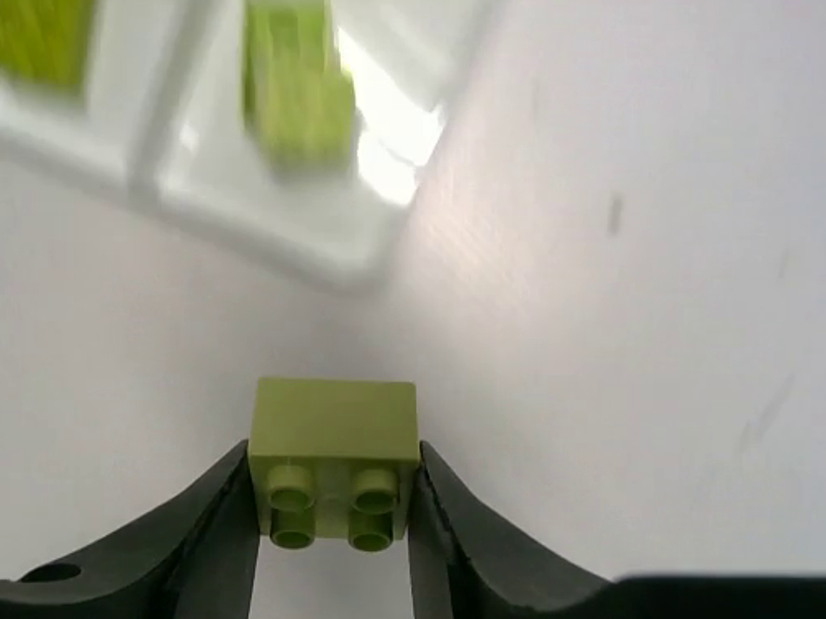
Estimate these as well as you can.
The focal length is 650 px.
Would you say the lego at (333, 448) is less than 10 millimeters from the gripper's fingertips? no
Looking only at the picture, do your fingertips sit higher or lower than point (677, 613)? higher
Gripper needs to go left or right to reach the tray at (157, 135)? left
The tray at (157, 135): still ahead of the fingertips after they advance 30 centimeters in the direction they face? no
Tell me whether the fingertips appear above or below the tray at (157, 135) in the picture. below
